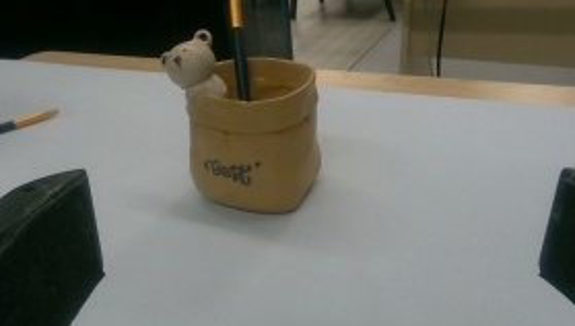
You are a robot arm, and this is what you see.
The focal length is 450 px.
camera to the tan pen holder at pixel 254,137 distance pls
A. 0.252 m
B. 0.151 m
A.

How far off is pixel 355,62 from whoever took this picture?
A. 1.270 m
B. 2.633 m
B.

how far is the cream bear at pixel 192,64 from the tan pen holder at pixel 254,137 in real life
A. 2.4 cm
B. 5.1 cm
B.

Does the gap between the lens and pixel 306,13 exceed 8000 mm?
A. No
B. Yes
A.

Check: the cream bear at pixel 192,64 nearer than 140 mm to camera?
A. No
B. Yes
A.

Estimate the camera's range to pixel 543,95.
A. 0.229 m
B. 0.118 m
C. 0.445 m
C.

